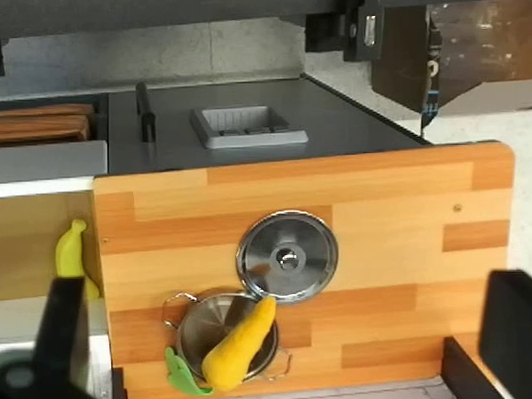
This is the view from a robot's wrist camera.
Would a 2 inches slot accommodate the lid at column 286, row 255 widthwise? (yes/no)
no

